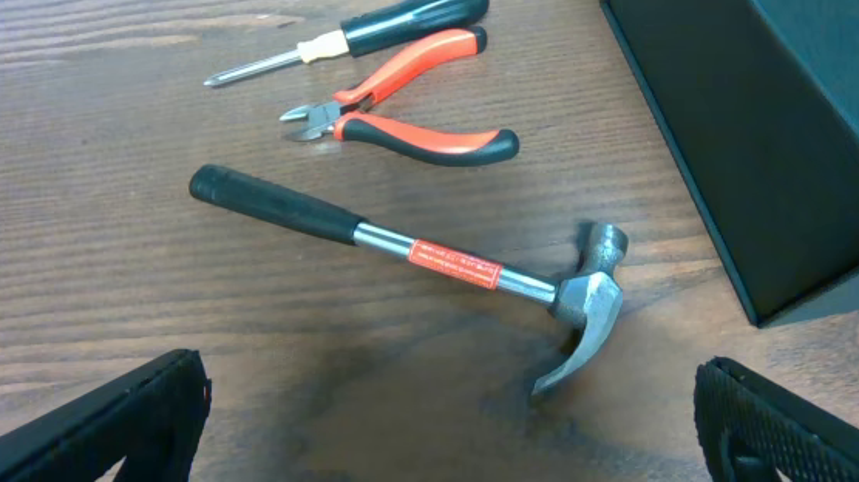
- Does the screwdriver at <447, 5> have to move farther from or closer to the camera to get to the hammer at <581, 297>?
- Closer.
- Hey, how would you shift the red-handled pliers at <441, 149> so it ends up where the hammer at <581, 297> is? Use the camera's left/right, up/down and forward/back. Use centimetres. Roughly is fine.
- Right: 5 cm, down: 6 cm, back: 4 cm.
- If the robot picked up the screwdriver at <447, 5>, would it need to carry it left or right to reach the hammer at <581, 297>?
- Right.
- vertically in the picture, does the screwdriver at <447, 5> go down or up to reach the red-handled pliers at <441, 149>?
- Down.
